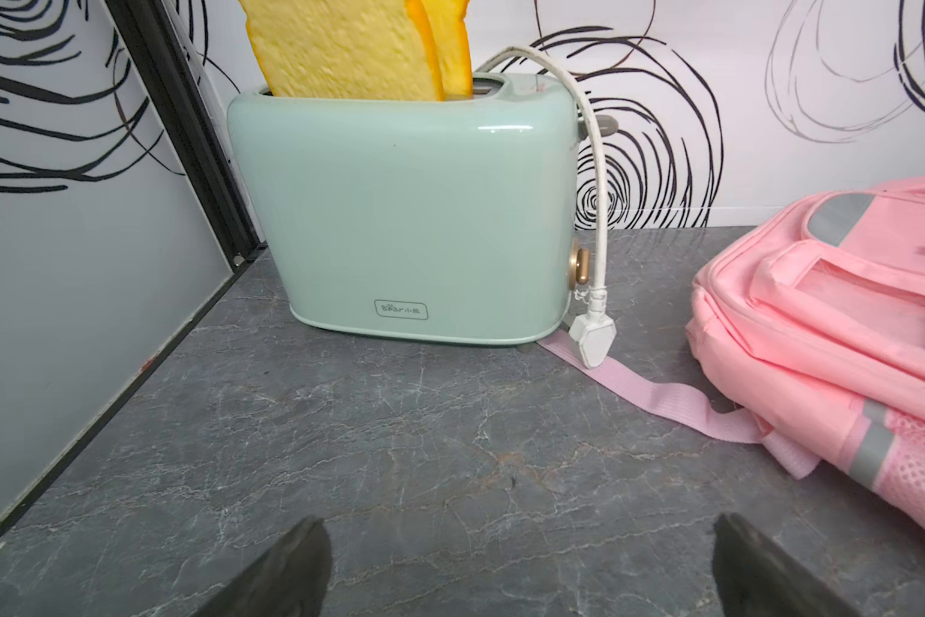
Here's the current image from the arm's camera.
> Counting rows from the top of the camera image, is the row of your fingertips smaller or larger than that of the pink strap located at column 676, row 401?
larger
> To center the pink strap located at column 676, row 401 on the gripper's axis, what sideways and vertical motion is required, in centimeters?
10.5 centimetres to the right, 8.7 centimetres down
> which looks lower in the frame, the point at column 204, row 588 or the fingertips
the point at column 204, row 588
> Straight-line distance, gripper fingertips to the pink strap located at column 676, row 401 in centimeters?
20.3 centimetres
